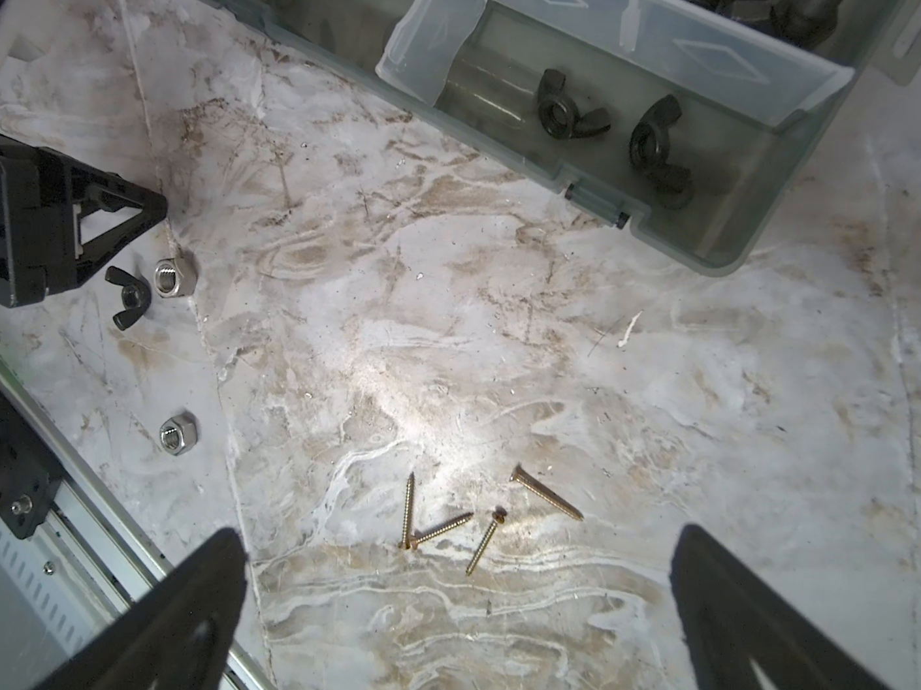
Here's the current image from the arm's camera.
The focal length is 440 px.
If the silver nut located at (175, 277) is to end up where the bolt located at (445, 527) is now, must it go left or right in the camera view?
Right.

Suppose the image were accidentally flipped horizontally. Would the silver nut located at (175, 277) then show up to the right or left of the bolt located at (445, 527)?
Right.

